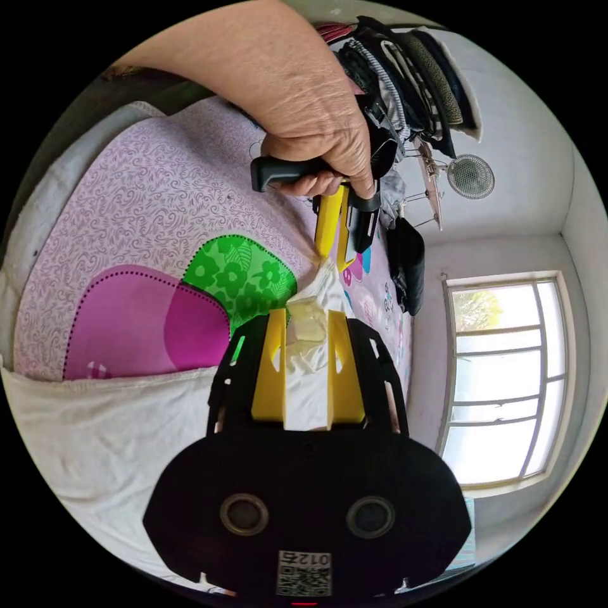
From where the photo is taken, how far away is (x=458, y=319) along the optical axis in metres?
1.590

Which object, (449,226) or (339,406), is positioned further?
(449,226)

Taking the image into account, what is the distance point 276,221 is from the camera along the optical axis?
0.208m

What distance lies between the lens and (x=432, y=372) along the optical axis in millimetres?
1587

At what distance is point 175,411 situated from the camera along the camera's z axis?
0.317 ft

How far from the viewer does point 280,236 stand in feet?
0.673

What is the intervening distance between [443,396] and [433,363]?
388 millimetres

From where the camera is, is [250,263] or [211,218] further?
[250,263]

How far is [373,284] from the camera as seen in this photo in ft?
1.821

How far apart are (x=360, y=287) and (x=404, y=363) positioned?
1.036 metres

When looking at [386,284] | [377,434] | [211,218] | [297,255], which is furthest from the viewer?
[386,284]

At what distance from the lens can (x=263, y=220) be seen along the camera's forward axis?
18.3 cm

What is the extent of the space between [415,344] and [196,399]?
2.208m

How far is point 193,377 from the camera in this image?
0.385 feet

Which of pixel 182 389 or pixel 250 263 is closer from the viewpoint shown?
pixel 182 389

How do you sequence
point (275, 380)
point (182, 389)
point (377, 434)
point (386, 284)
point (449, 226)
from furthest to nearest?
point (449, 226) > point (386, 284) > point (182, 389) > point (275, 380) > point (377, 434)

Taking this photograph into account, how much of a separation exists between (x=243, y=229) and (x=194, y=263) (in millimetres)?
61

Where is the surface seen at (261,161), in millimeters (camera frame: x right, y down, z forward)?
(-34, -113, 106)

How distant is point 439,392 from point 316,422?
1994 millimetres

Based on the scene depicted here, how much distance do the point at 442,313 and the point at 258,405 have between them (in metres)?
2.287

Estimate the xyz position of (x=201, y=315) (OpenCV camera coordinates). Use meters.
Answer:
(-0.085, 0.005, 0.130)

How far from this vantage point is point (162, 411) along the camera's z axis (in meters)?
0.088

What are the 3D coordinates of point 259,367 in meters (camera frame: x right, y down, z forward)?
(-0.021, 0.026, 0.077)
